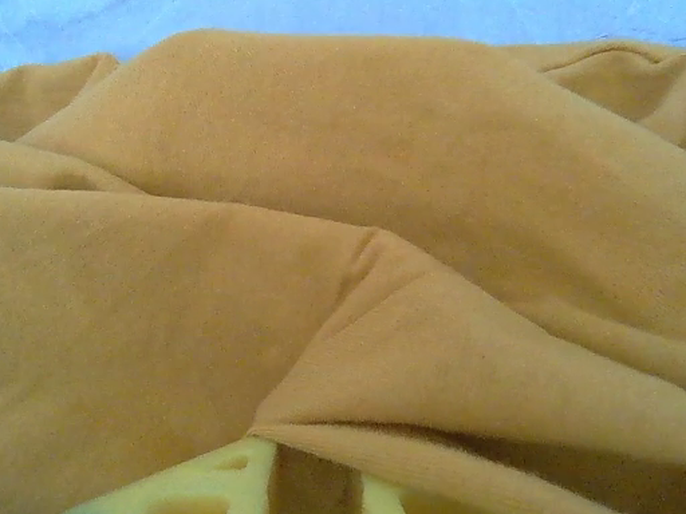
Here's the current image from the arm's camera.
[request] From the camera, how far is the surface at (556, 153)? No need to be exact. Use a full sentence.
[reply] From the lens, the surface at (556, 153) is about 0.10 m away.
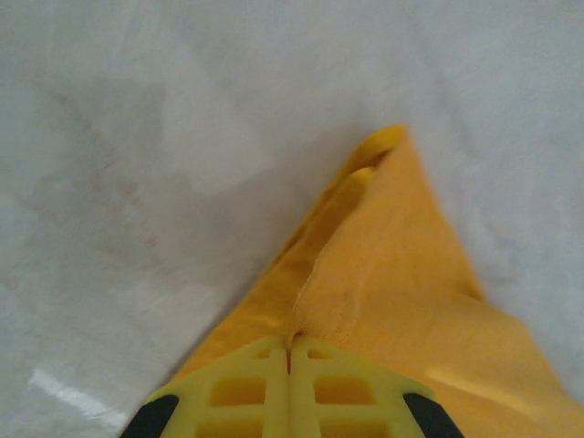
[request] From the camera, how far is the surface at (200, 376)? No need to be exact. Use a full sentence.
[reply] From the lens, the surface at (200, 376) is about 0.07 m away.
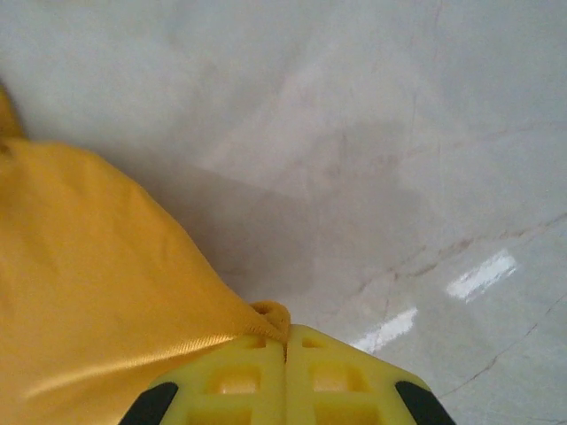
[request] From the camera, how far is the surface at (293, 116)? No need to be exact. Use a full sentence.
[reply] From the lens, the surface at (293, 116) is about 0.16 m away.
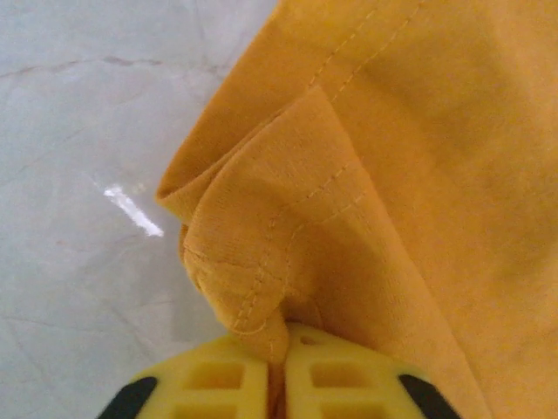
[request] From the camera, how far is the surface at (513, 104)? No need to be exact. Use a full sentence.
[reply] From the lens, the surface at (513, 104) is about 0.08 m away.
